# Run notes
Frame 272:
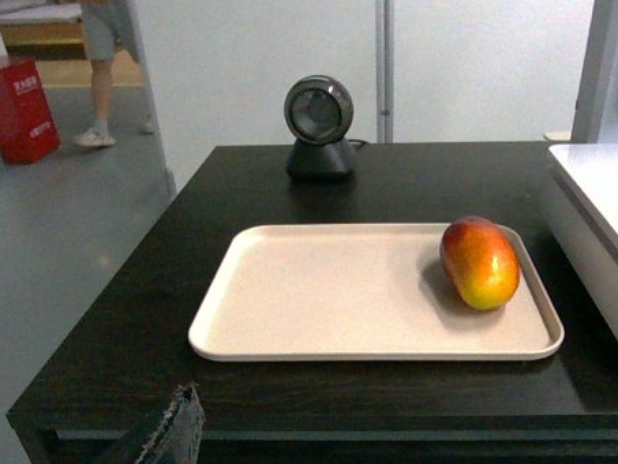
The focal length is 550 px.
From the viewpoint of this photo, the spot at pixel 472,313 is 46 cm away.
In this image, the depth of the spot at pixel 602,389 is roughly 37 cm.
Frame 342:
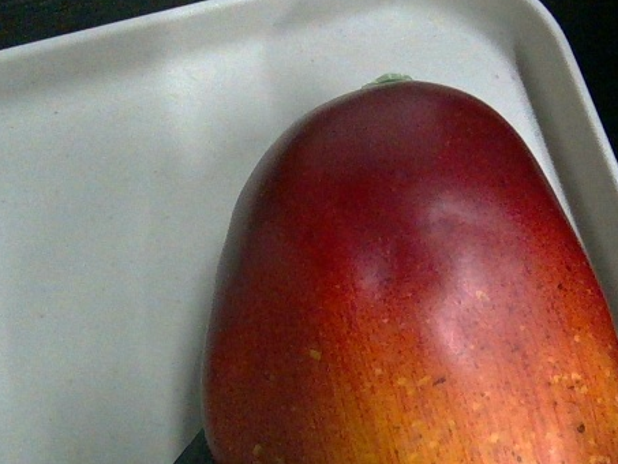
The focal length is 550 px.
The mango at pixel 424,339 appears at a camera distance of 6 cm.
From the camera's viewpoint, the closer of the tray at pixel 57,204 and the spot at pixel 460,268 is the spot at pixel 460,268.
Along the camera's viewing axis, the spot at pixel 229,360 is 7 cm out.
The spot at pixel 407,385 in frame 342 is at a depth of 6 cm.
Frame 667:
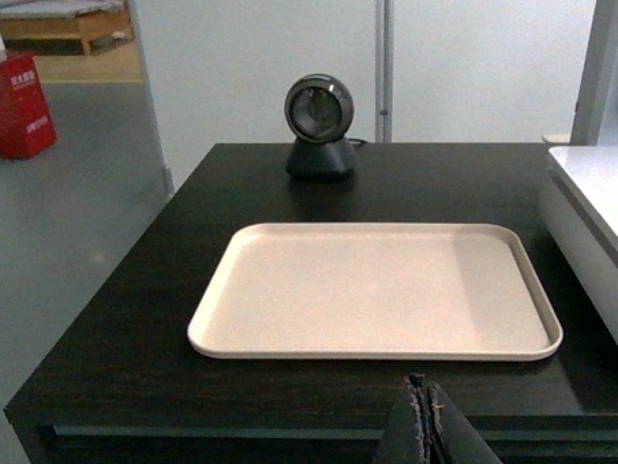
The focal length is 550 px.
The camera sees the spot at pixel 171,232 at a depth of 65 cm.
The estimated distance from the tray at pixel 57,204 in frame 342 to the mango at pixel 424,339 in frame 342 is 10 cm.
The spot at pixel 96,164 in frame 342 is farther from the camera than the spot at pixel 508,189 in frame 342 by 6 cm.
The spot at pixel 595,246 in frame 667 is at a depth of 43 cm.
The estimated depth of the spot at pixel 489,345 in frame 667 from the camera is 42 cm.
